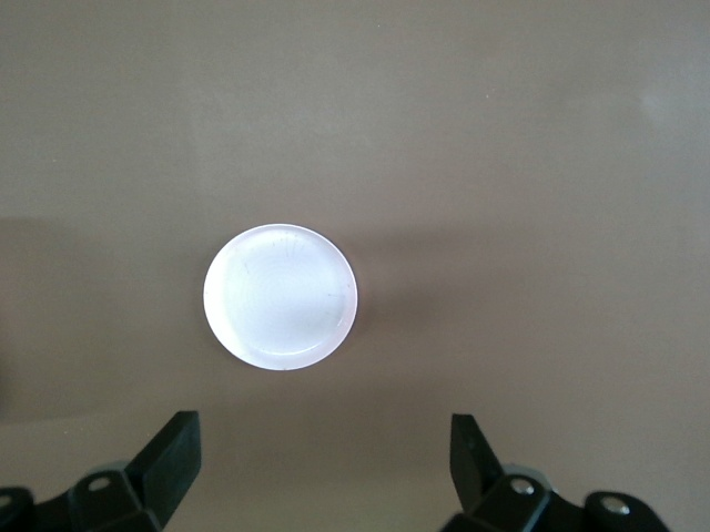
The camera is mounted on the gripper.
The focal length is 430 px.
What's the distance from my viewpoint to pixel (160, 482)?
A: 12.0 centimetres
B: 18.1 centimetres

A: 12.0 centimetres

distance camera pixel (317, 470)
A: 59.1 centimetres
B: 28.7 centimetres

A: 59.1 centimetres

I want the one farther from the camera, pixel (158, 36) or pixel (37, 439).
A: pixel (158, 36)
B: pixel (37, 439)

B: pixel (37, 439)

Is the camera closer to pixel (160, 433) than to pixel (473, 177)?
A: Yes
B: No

A: Yes

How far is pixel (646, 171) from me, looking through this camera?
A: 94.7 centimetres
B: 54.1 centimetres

B: 54.1 centimetres

